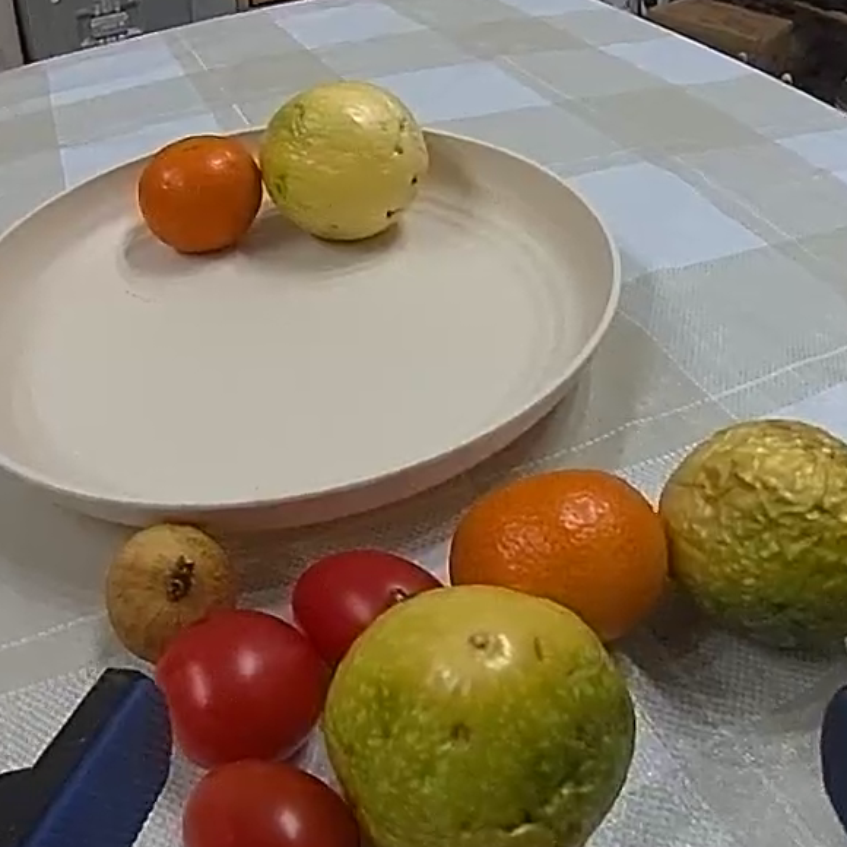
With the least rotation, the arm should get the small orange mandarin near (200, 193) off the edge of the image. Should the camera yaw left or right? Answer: right
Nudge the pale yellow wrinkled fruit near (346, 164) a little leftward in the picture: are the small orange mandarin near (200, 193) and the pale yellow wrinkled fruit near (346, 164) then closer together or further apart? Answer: closer together
